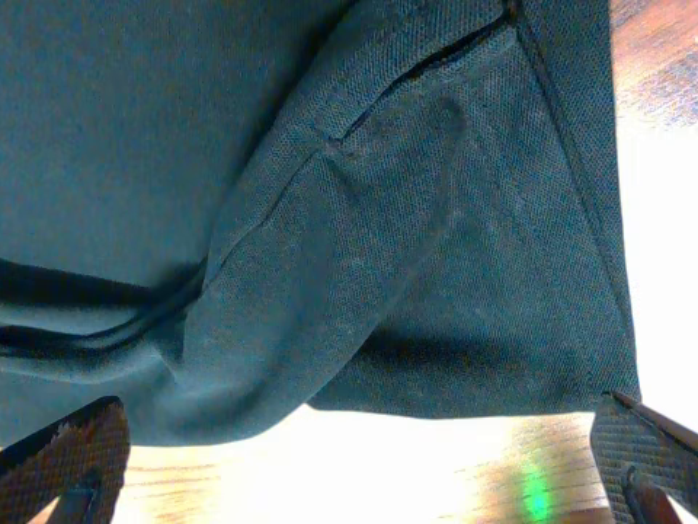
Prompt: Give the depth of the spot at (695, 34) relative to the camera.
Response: 4.3 inches

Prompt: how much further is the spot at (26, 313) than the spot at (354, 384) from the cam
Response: 2.2 inches

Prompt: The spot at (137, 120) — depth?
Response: 6.8 inches

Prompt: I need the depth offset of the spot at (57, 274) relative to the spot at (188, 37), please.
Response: 3.5 inches

